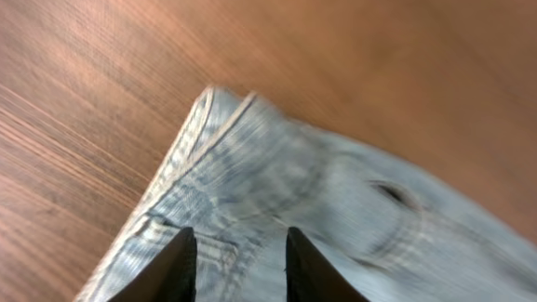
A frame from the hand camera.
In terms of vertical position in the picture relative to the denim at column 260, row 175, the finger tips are further down.
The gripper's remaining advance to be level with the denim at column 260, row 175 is 3.5 in.
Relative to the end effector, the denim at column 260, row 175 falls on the right.
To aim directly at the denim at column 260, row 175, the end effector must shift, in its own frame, down.
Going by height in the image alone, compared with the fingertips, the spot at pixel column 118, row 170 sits higher.
